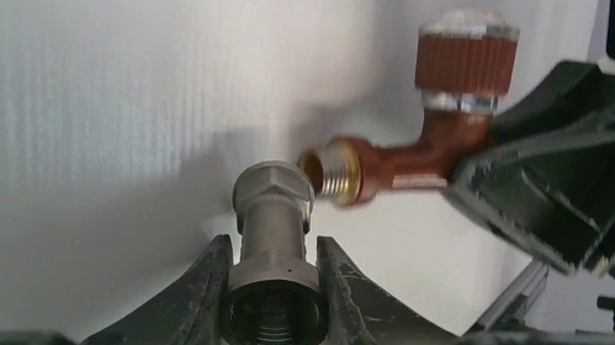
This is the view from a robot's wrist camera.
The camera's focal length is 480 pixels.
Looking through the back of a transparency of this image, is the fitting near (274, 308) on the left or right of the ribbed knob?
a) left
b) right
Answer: b) right
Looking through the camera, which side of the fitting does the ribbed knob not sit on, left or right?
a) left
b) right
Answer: a) left
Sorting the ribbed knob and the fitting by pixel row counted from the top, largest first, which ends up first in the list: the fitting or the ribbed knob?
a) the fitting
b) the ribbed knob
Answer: a) the fitting
